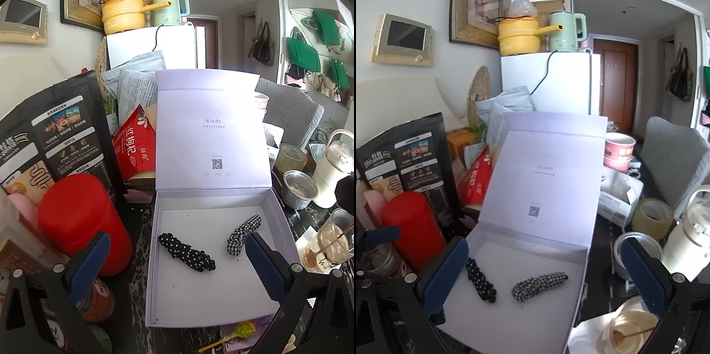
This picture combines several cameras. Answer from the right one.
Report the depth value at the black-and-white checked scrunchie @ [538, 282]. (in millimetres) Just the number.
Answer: 264
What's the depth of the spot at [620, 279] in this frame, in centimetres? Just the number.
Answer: 27.6
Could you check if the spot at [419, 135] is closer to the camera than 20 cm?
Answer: no
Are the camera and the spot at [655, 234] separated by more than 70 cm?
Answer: no
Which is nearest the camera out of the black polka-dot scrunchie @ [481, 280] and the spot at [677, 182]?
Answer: black polka-dot scrunchie @ [481, 280]
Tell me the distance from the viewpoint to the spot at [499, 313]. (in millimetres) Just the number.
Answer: 238
